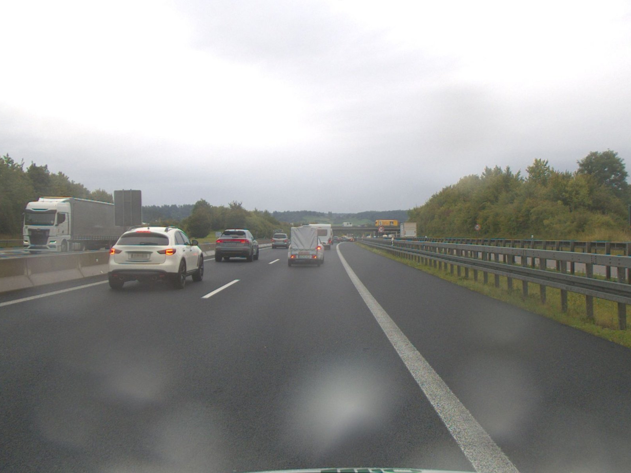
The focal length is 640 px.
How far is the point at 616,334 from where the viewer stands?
9.87m

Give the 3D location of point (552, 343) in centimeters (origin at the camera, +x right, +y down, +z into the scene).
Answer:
(346, 148, 917)

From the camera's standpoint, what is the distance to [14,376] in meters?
6.93

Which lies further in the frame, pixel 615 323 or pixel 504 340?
pixel 615 323

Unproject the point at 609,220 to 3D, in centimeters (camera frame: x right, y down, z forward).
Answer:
(2575, -130, 5496)

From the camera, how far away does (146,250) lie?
53.6 feet

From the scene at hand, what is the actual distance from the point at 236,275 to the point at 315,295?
26.2 feet

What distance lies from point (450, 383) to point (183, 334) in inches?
181

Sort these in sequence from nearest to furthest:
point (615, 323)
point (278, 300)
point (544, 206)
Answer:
point (615, 323) < point (278, 300) < point (544, 206)

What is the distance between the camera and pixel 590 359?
7824mm

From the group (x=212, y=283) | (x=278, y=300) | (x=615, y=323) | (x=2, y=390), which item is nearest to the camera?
(x=2, y=390)

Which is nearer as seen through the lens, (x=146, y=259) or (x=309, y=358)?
(x=309, y=358)

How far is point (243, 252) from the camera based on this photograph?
3417 cm

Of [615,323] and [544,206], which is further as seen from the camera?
[544,206]

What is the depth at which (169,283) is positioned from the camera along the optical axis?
1635 centimetres

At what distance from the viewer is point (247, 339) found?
30.5 feet

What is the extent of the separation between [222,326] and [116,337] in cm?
183

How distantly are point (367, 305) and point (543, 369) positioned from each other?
663 cm

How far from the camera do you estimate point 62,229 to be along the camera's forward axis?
157 feet

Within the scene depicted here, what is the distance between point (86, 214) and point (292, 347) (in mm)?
46628

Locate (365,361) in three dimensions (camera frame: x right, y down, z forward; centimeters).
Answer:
(61, 144, 769)

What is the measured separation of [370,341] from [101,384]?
12.9 feet

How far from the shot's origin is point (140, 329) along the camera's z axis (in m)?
10.3
